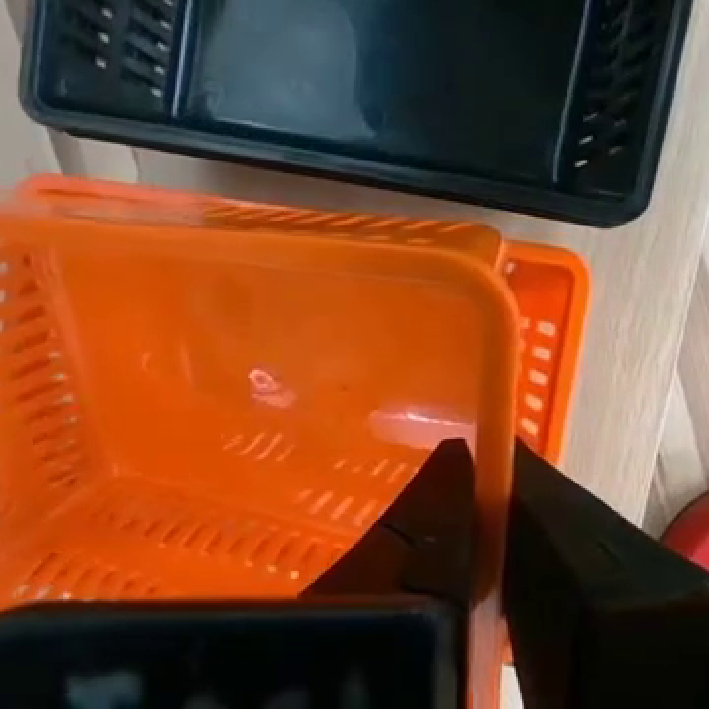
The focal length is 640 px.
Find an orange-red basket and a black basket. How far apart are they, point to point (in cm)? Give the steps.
Orange-red basket: at (140, 381), depth ≈ 18.1 cm
Black basket: at (485, 101), depth ≈ 21.0 cm
Difference in the image plane ≈ 13.6 cm
Depth difference = 21.0 − 18.1 = 2.9 cm
Distance = √(difference in the image plane² + depth difference²) = √(13.6² + 2.9²) = 13.9 cm
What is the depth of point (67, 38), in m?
0.161
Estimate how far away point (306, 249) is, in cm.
8.1
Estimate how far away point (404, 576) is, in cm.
6.1
